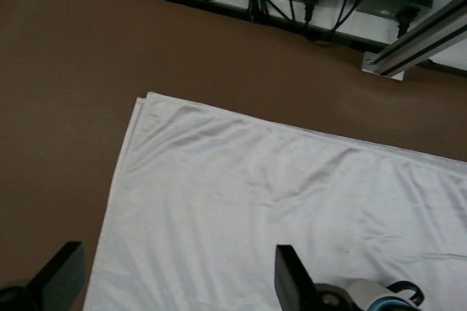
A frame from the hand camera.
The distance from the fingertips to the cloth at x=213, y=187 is 0.434 metres.
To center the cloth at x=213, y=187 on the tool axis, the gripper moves 0.033 metres right and 0.068 metres down.
